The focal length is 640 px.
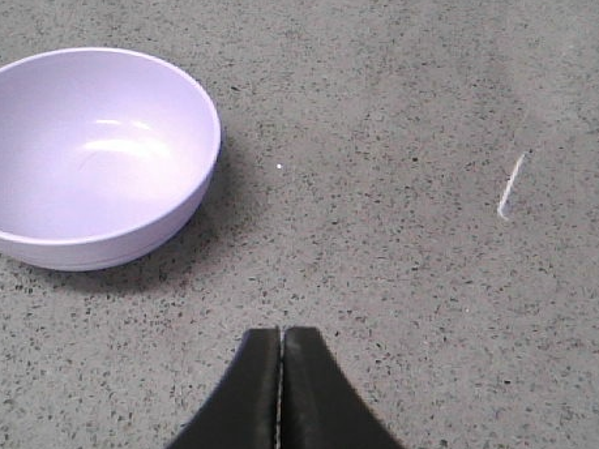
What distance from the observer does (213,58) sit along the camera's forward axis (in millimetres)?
446

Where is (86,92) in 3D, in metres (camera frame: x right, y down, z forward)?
(-0.118, -0.074, 0.357)

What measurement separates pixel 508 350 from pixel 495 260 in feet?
0.177

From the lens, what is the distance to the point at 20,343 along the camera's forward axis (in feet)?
0.992

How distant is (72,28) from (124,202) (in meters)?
0.182

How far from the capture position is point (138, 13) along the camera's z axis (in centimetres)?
47.3

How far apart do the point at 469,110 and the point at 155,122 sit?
20.5 centimetres

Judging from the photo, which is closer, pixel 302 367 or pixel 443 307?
pixel 302 367

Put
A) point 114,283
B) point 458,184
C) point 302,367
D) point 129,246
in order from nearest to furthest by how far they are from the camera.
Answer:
point 302,367 → point 129,246 → point 114,283 → point 458,184

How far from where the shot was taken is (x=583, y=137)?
16.53 inches

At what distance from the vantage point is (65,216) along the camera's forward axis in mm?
339

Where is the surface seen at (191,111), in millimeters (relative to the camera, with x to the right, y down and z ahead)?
(-57, -60, 341)

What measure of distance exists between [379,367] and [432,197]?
0.116 metres

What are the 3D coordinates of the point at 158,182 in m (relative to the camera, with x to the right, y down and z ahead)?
(-0.077, -0.023, 0.353)

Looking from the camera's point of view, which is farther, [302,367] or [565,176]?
[565,176]

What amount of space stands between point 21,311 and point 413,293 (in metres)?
0.194

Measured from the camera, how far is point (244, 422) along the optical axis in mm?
84

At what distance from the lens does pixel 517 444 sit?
291 mm

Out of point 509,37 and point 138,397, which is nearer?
point 138,397

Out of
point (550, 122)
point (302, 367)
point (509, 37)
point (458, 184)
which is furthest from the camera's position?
point (509, 37)

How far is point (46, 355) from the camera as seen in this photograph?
300 millimetres

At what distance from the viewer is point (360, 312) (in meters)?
0.326

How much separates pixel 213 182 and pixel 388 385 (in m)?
0.151
